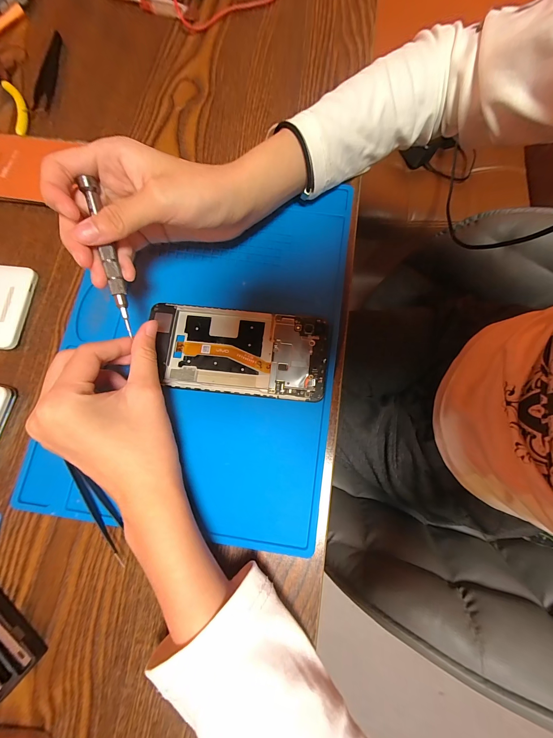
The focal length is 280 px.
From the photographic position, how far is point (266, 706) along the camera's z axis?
14.6 centimetres

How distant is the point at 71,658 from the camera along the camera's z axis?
0.190 metres

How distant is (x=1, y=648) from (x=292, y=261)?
0.354 m

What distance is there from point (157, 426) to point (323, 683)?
0.630ft

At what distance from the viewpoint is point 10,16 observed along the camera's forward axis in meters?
0.316

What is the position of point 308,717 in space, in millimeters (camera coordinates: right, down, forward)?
(17, 189, 150)

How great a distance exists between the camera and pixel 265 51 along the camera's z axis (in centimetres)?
31.1

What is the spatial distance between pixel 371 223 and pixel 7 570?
0.771m

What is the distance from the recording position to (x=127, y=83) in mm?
312

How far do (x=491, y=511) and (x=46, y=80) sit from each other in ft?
2.461

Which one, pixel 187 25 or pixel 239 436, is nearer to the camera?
pixel 239 436

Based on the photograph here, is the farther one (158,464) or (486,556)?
(486,556)

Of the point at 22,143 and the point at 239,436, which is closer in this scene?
the point at 239,436

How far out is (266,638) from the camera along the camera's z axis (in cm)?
16.1

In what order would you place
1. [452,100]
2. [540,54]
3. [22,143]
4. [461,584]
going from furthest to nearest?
[461,584], [22,143], [452,100], [540,54]

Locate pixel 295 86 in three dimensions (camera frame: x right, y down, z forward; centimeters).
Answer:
(2.0, -30.5, 29.9)

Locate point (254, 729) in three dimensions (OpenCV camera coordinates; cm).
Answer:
(-1.1, 18.6, 14.3)

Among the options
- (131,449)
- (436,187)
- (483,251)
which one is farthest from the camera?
(436,187)

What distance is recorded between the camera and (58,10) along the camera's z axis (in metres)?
0.328

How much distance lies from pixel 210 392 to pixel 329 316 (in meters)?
0.118

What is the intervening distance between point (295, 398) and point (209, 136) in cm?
28.3

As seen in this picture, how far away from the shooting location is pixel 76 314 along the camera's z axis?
0.239m

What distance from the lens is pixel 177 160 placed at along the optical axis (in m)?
0.183
